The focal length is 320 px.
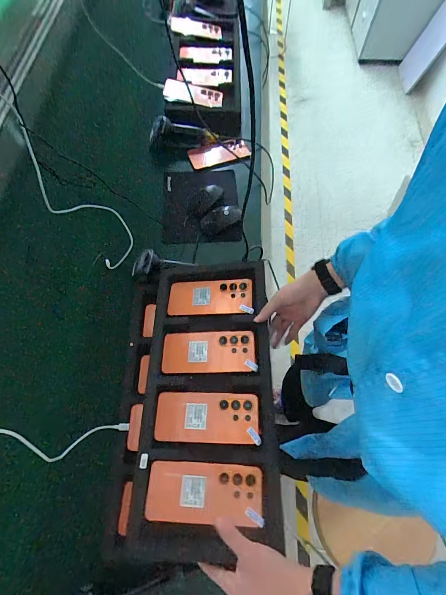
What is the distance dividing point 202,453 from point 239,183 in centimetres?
64.5

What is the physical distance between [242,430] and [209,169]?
66.3 centimetres

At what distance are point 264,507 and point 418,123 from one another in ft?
7.971

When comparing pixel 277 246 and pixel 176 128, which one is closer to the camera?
pixel 176 128

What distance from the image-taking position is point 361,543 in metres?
0.703

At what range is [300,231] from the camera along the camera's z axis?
5.295ft

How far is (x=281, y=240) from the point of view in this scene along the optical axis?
1619 millimetres

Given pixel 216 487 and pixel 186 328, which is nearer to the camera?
pixel 216 487

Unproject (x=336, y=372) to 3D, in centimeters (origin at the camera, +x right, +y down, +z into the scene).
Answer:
(17.9, 11.8, 49.8)

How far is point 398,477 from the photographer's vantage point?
300 millimetres

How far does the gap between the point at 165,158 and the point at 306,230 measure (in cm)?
89.1

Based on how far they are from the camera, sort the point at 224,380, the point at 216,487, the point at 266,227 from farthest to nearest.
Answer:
the point at 266,227
the point at 224,380
the point at 216,487

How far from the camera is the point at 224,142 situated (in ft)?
2.888

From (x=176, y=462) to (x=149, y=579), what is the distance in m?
0.173

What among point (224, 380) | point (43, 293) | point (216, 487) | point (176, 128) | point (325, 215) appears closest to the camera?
point (216, 487)

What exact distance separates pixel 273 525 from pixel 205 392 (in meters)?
0.212

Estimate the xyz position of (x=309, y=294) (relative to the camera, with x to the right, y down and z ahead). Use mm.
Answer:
(153, -6, 560)

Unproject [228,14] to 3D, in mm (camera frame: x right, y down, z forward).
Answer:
(18, -955, 1065)

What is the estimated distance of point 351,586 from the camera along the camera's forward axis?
0.347m

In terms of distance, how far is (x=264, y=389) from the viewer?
538 millimetres

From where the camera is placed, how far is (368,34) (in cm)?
212.2

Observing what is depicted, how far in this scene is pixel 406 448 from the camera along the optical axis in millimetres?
294

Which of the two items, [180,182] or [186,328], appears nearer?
[186,328]
